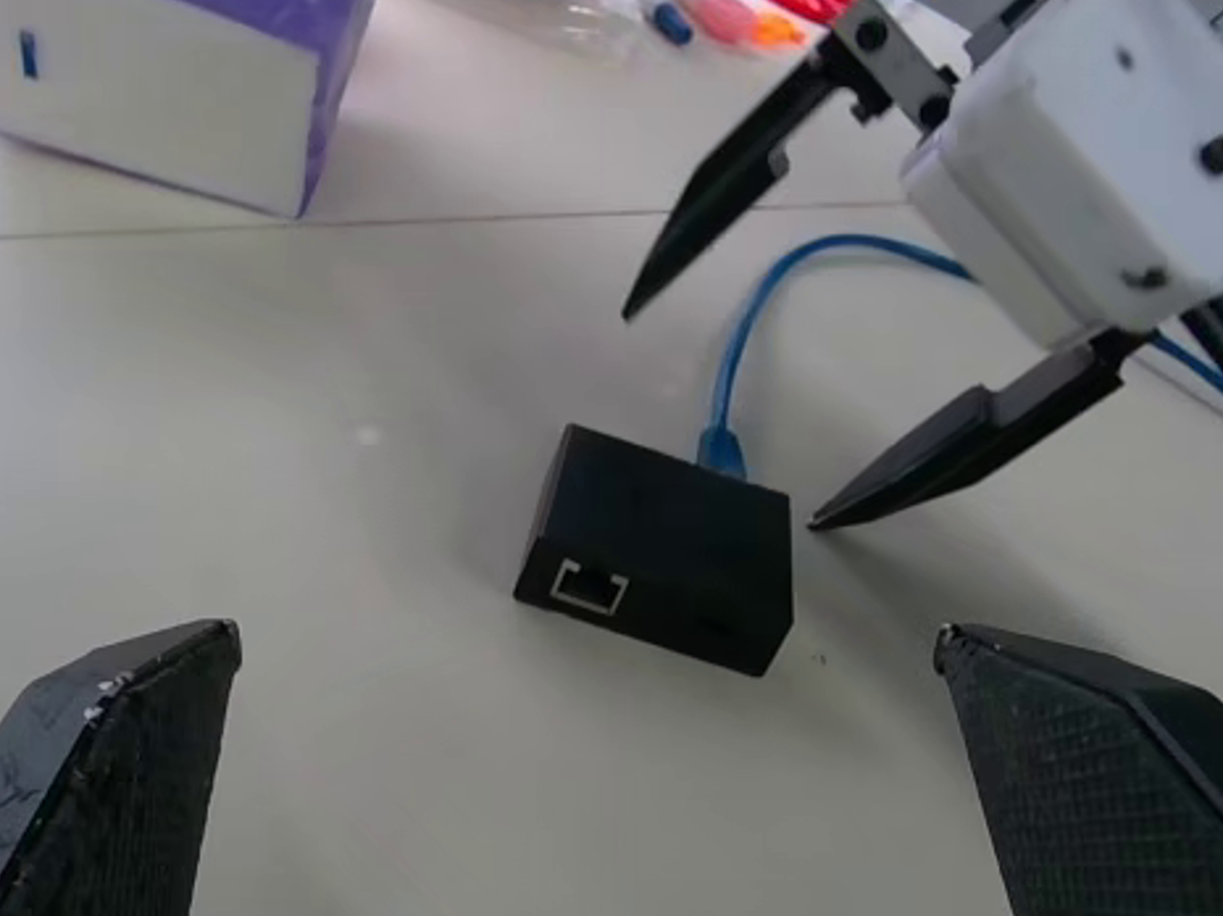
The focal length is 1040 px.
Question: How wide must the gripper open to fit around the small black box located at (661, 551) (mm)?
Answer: 51

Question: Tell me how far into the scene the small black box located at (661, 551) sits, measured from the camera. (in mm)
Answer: 197

